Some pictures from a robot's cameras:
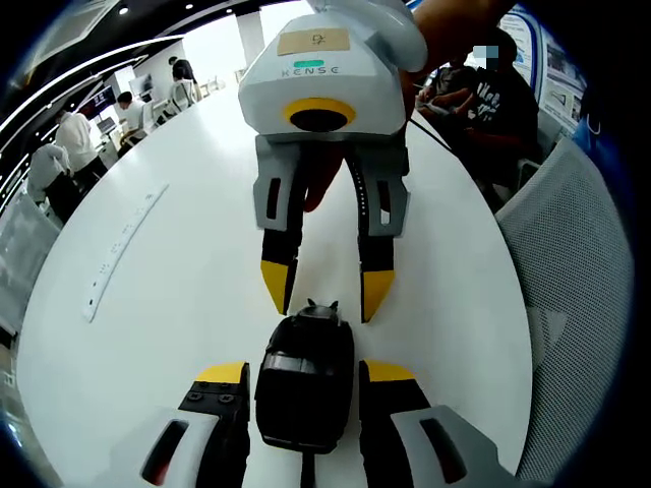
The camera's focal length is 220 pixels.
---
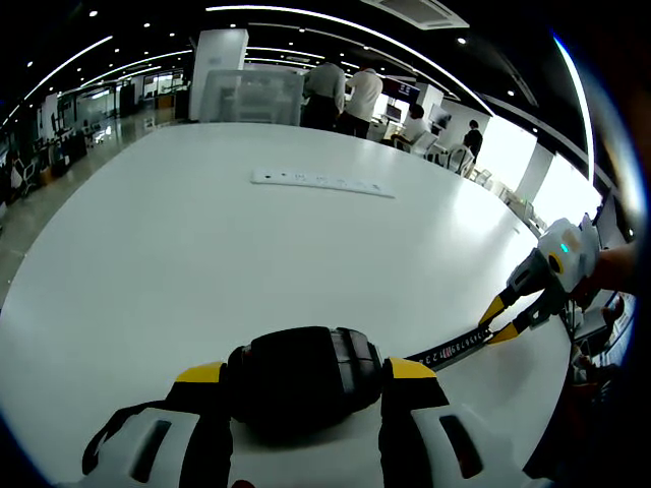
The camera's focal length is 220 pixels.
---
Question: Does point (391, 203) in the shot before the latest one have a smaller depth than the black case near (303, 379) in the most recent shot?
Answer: No.

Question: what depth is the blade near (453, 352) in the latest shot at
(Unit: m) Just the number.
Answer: 0.168

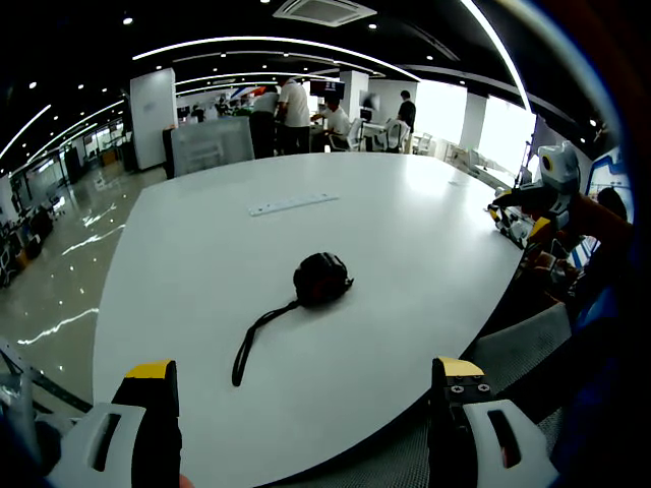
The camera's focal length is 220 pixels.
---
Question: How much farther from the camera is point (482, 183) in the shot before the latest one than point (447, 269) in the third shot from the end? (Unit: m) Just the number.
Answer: 2.865

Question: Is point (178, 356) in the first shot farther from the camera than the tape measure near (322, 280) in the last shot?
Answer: No.

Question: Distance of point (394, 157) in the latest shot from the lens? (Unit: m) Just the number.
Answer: 1.253

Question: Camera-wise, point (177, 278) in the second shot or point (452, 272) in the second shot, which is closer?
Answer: point (177, 278) in the second shot

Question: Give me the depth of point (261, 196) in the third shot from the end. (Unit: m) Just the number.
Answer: 0.141

